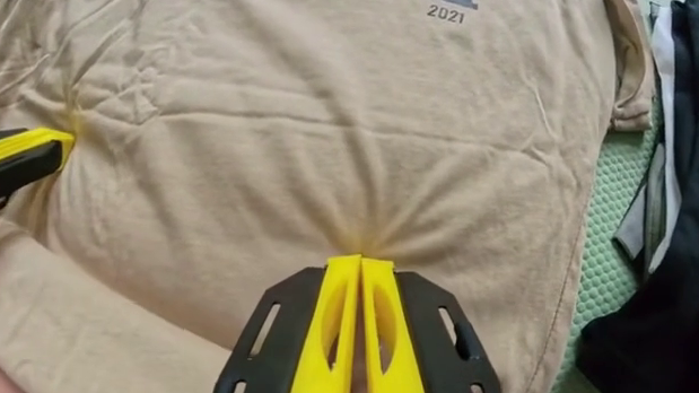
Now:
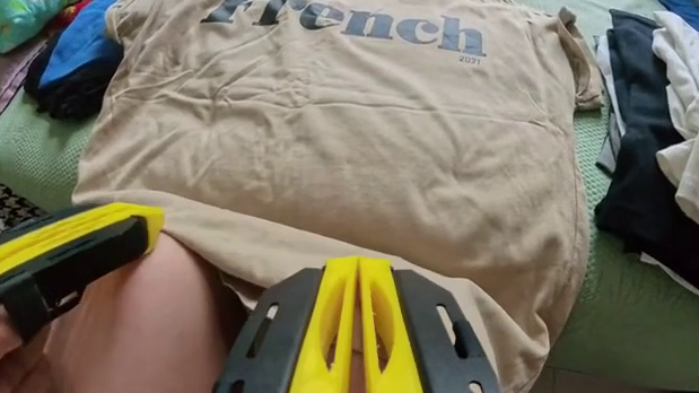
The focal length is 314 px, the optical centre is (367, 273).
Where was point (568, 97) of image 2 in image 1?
[601, 108]
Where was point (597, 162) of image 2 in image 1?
[616, 235]
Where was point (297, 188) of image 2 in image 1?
[139, 268]
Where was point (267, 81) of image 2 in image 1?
[115, 72]
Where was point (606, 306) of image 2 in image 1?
out of view
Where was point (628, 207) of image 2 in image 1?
[630, 366]
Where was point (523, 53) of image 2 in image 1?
[542, 12]
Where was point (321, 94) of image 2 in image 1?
[175, 93]
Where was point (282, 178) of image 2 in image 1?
[122, 251]
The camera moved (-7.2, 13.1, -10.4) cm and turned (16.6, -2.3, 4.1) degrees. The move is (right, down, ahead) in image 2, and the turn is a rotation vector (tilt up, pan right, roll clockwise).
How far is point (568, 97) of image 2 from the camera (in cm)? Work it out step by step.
In image 1: (601, 108)
Lens distortion: too large to triangulate
Depth by eye ≈ 29.0 cm
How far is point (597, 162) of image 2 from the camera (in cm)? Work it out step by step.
In image 1: (616, 235)
Lens distortion: too large to triangulate
Depth by eye ≈ 27.0 cm
